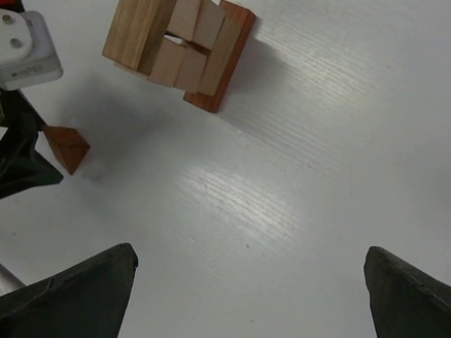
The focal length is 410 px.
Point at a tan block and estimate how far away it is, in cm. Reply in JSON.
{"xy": [211, 14], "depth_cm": 28.8}
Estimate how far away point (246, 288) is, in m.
0.367
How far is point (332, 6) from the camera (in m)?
0.316
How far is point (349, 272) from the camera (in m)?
0.331
